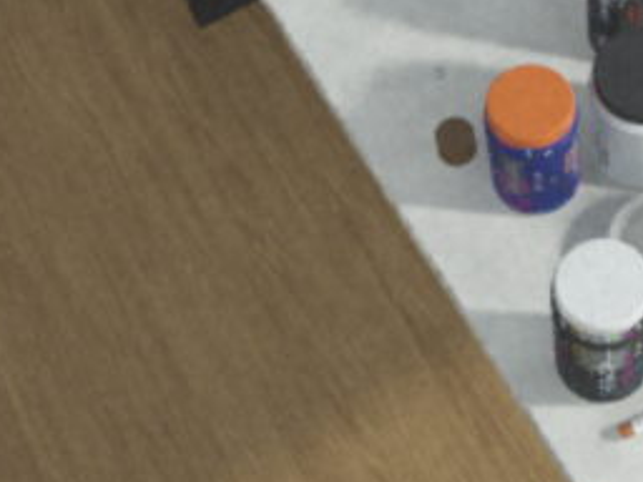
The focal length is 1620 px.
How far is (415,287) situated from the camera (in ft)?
6.29

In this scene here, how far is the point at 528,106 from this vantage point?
116.4cm

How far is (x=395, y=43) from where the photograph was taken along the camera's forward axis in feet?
4.43

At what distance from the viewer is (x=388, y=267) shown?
193.4 centimetres

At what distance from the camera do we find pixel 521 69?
1.18 m

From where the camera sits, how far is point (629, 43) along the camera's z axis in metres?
1.18
